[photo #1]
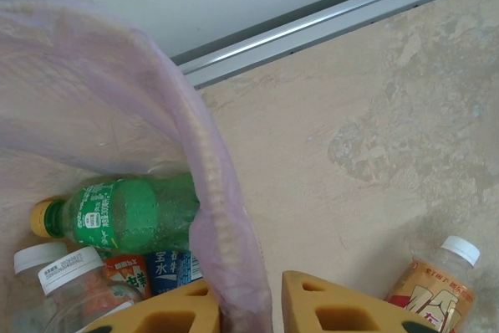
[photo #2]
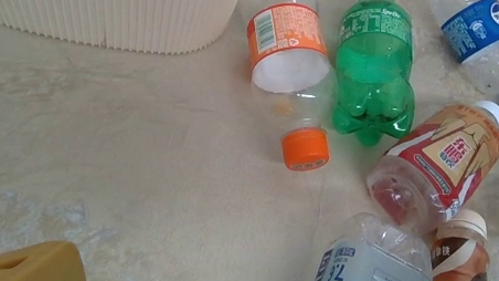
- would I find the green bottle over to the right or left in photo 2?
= right
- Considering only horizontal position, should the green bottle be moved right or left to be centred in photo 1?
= right
